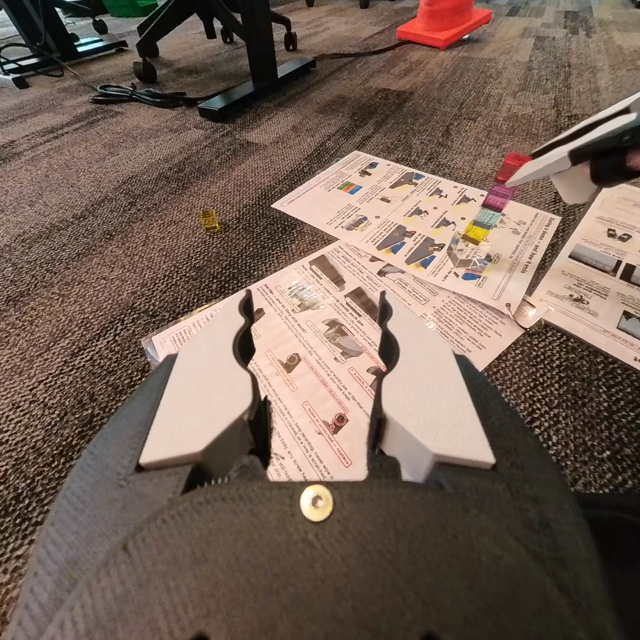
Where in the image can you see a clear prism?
(467, 256)

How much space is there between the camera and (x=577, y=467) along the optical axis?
0.822 ft

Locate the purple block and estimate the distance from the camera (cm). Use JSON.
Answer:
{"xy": [500, 199], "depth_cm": 32.3}

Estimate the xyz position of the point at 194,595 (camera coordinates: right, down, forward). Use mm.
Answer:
(-19, 41, 40)

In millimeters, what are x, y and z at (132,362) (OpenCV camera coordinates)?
(-228, 52, 327)

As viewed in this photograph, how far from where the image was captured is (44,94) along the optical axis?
93.4cm

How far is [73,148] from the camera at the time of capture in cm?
67.9

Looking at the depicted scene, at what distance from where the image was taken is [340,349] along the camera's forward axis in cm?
33.0

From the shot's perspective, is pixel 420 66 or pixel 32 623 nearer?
pixel 32 623

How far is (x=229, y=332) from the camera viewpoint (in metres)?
0.101

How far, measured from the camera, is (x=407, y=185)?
53.8cm

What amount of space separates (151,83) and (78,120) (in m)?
0.351

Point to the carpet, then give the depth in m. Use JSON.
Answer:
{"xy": [104, 242], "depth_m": 0.461}

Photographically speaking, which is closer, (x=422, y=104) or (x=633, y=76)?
(x=422, y=104)

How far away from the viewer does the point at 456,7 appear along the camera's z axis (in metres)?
1.109

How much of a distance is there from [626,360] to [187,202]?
0.706 m

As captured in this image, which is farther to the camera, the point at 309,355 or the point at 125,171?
the point at 125,171

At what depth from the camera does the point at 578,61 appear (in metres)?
0.992

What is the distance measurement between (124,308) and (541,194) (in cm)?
74.1

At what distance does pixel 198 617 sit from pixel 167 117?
105.8cm
